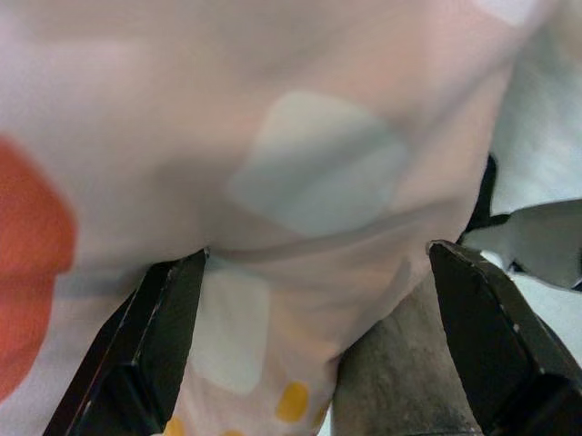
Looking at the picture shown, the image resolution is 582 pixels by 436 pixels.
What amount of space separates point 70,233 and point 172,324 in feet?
0.09

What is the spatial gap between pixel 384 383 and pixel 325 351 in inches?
1.02

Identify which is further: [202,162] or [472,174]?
[472,174]

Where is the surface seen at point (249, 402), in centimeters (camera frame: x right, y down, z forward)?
(-1.5, 6.4, 12.6)

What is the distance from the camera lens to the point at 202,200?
8.1cm

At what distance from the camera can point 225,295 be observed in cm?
11.1

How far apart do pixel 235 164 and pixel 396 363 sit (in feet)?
0.34

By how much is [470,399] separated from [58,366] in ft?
0.31

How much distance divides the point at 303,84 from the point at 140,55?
0.094 feet

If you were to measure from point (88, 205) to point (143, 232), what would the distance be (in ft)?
0.04

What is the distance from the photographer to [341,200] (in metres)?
0.09

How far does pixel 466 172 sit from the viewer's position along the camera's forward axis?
108 millimetres

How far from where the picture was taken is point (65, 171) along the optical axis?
0.06m

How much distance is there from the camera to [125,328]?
7.0 centimetres

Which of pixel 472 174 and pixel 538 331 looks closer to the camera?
pixel 538 331

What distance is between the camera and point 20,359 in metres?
0.08

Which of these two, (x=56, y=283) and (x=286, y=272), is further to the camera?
(x=286, y=272)

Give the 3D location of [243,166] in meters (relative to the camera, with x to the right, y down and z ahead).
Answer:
(-0.010, -0.010, 0.074)

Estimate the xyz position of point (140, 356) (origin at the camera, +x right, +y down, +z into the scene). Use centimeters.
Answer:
(-2.8, 2.5, 6.7)

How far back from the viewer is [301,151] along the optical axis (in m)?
0.07

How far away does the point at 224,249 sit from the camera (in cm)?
9.5
